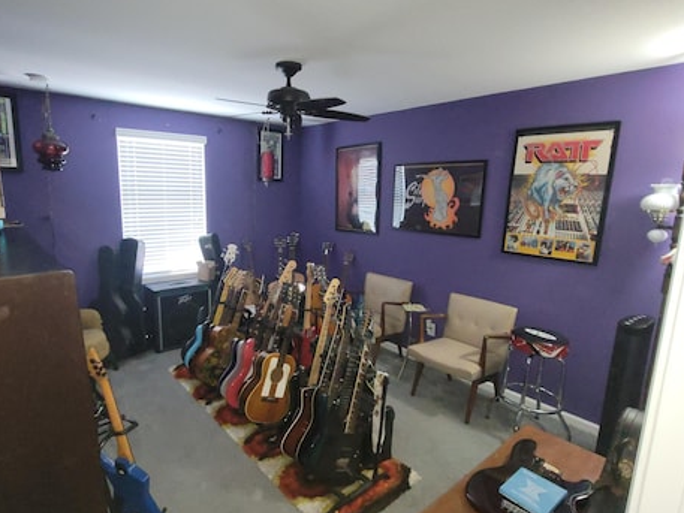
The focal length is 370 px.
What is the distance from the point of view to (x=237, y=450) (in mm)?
2291

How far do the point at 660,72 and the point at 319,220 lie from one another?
10.6 feet

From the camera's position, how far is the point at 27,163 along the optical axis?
113 inches

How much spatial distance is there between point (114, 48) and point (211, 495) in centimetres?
256

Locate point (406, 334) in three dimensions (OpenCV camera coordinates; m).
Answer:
(0.63, 0.80, 3.88)

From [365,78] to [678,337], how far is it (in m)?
2.60

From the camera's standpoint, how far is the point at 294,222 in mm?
4915

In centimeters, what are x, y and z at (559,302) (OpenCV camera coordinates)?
(159, 35, 294)

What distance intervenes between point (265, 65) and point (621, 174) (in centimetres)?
240

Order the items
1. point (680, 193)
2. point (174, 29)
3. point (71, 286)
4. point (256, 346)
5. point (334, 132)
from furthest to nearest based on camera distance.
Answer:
point (334, 132) → point (256, 346) → point (680, 193) → point (174, 29) → point (71, 286)

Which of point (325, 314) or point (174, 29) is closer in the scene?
point (174, 29)

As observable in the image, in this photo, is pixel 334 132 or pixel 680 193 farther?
pixel 334 132

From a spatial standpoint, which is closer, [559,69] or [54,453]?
[54,453]

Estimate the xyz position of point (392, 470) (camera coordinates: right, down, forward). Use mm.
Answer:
(283, 1254, 2186)

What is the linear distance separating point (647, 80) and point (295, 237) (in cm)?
343

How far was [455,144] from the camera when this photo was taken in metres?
3.39

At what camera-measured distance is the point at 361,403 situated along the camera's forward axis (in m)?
2.09

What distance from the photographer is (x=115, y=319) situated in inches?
128

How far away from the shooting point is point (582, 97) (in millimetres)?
2710

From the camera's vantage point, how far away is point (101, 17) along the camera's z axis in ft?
5.24

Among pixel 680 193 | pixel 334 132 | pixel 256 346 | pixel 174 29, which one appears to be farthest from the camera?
pixel 334 132

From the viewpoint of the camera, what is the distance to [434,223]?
11.8ft

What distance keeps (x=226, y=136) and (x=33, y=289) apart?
355 centimetres
